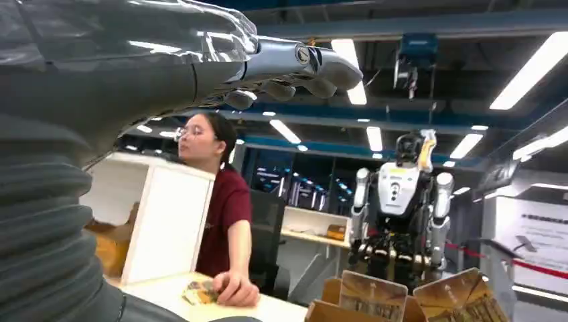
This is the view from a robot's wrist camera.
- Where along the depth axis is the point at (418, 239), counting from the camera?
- It's roughly 73 inches from the lens.
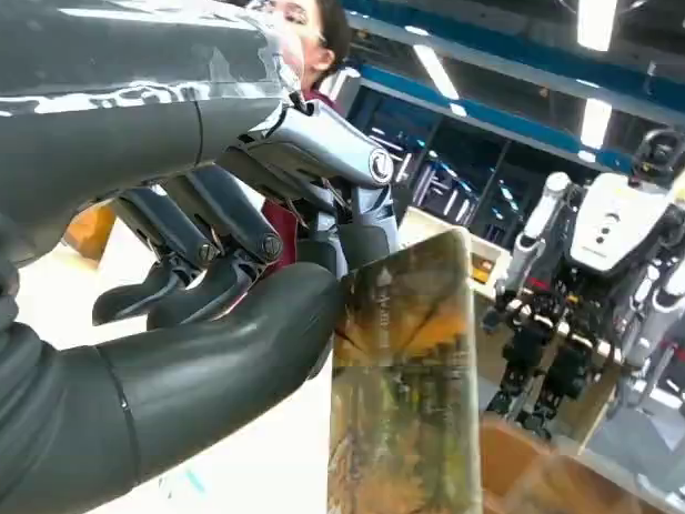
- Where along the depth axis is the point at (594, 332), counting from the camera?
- It's roughly 68 inches from the lens.
